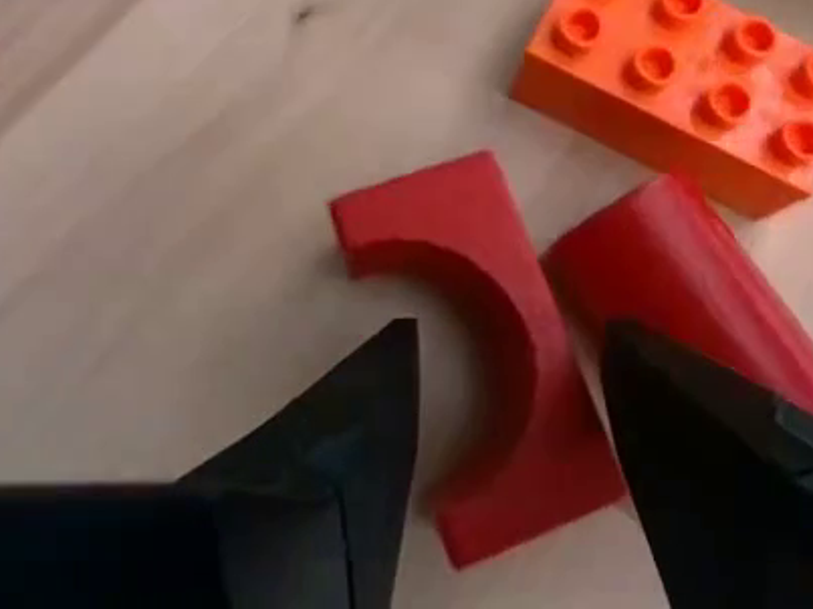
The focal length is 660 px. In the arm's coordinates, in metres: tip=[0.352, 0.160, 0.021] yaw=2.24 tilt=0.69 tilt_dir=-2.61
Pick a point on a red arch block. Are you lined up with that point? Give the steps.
Red arch block: at (557, 412)
Spot straight below the gripper: (503, 358)
Offset right in the image ≈ 0.008 m
Offset up in the image ≈ -0.009 m
Image right, in the arm's axes = (cos(yaw), sin(yaw)) = (cos(2.24), sin(2.24)) = (-0.620, 0.784)
Image up, in the arm's axes = (-sin(yaw), cos(yaw)) = (-0.784, -0.620)
Move = offset right × image right + offset up × image up = 0.008 × (-0.620, 0.784) + (-0.009) × (-0.784, -0.620) = (0.002, 0.012) m
Goal = tip + move = (0.352, 0.160) + (0.002, 0.012) = (0.354, 0.172) m
Length of the move = √(0.002² + 0.012²) = 0.012 m
Lined up (within 0.02 m)? 0.012 < 0.02, so yes
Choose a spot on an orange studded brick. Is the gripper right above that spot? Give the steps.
Orange studded brick: at (684, 75)
Spot straight below the gripper: (503, 358)
Offset right in the image ≈ 0.037 m
Offset up in the image ≈ 0.056 m
Image right, in the arm's axes = (cos(yaw), sin(yaw)) = (cos(2.24), sin(2.24)) = (-0.620, 0.784)
Image up, in the arm's axes = (-sin(yaw), cos(yaw)) = (-0.784, -0.620)
Move = offset right × image right + offset up × image up = 0.037 × (-0.620, 0.784) + 0.056 × (-0.784, -0.620) = (-0.067, -0.006) m
Goal = tip + move = (0.352, 0.160) + (-0.067, -0.006) = (0.285, 0.154) m
Length of the move = √((-0.067)² + (-0.006)²) = 0.067 m
Lined up (within 0.02 m)? 0.067 ≥ 0.02, so no
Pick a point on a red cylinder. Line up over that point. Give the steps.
Red cylinder: at (709, 295)
Spot straight below the gripper: (503, 358)
Offset right in the image ≈ 0.035 m
Offset up in the image ≈ 0.011 m
Image right, in the arm's axes = (cos(yaw), sin(yaw)) = (cos(2.24), sin(2.24)) = (-0.620, 0.784)
Image up, in the arm's axes = (-sin(yaw), cos(yaw)) = (-0.784, -0.620)
Move = offset right × image right + offset up × image up = 0.035 × (-0.620, 0.784) + 0.011 × (-0.784, -0.620) = (-0.030, 0.021) m
Goal = tip + move = (0.352, 0.160) + (-0.030, 0.021) = (0.322, 0.181) m
Length of the move = √((-0.030)² + 0.021²) = 0.037 m
Lined up before moving (within 0.02 m)? 0.037 ≥ 0.02, so no
